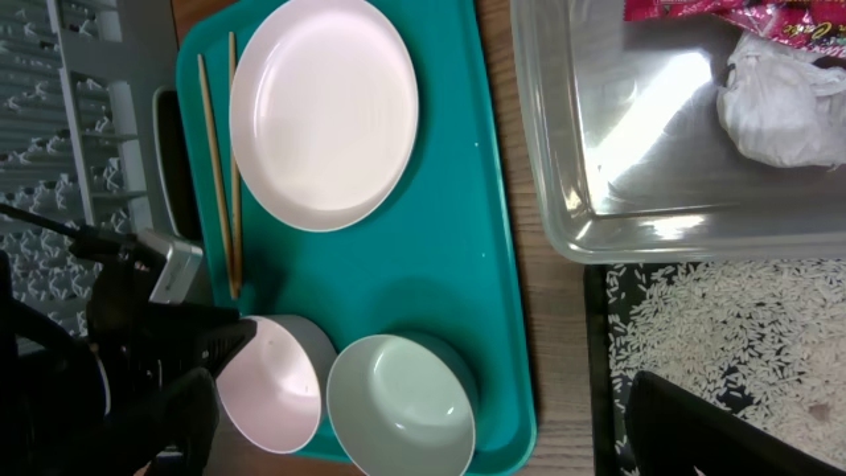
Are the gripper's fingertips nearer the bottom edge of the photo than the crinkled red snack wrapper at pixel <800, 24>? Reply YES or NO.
YES.
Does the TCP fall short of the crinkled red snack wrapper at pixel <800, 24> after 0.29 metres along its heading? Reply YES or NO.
NO
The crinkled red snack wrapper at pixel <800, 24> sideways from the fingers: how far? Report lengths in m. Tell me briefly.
About 0.174 metres right.
